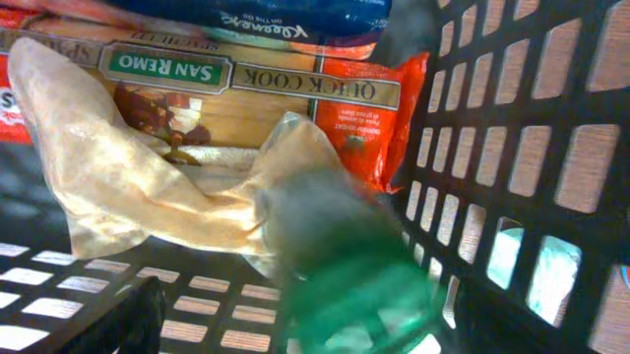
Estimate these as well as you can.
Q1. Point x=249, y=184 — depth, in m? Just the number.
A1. 0.188

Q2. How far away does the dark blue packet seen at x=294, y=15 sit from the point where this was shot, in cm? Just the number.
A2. 15.8

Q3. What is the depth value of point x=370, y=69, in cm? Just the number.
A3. 19.8

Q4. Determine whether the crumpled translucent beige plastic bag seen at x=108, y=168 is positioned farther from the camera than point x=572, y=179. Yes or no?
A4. Yes

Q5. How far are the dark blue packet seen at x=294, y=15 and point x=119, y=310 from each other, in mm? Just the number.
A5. 144

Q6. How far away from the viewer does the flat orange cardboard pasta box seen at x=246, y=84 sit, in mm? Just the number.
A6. 194

